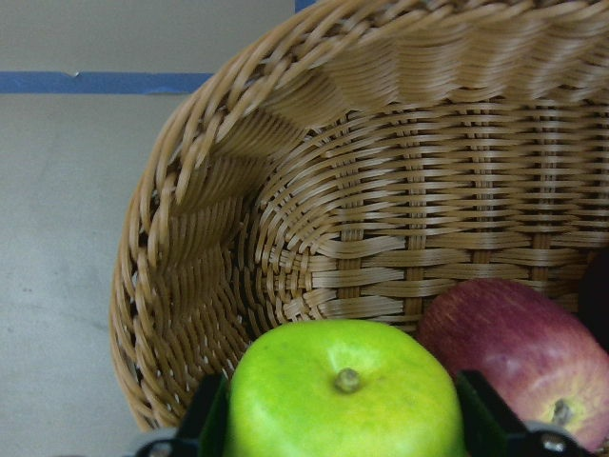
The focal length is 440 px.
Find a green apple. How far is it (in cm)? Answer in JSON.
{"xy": [345, 387], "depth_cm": 13.3}
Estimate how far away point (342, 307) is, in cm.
22.7
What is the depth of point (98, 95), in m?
0.207
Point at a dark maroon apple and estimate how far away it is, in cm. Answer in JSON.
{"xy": [496, 327], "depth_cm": 17.9}
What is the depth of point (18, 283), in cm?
22.4
